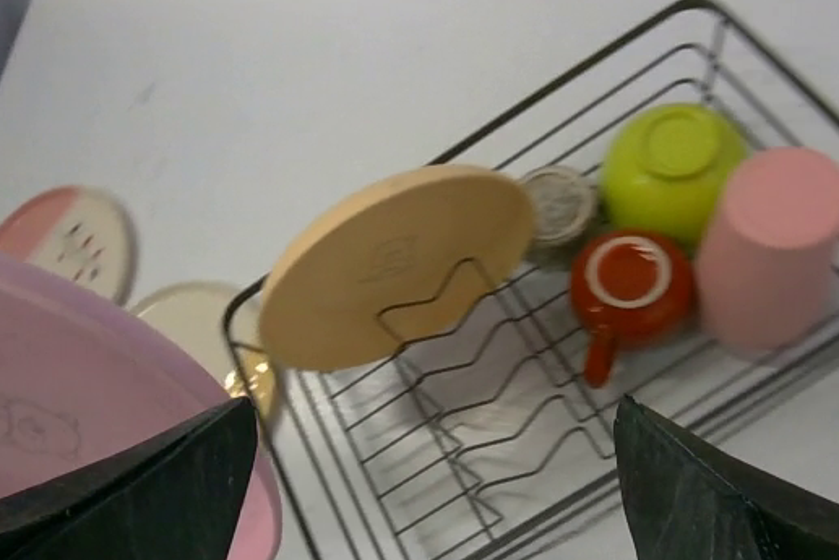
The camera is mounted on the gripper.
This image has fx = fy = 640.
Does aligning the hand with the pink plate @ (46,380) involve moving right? no
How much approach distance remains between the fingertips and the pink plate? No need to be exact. Close to 0.05 m.
